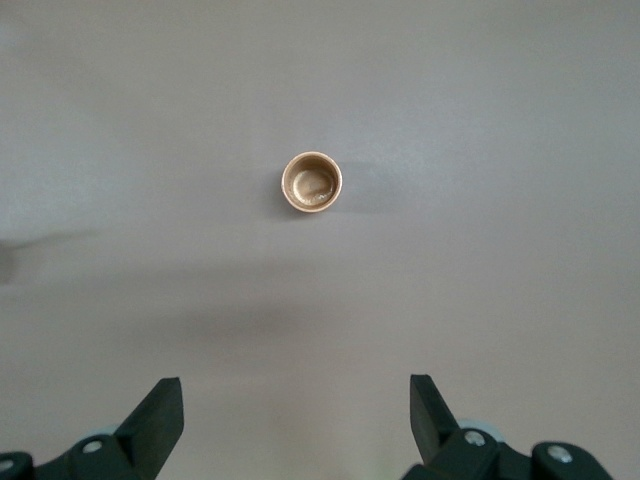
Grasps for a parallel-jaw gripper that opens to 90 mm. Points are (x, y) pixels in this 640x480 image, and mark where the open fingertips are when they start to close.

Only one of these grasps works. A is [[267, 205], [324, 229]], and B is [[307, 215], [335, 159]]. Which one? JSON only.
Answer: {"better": "B", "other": "slips"}

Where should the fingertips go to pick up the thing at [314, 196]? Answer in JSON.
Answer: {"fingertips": [[284, 164], [345, 181]]}

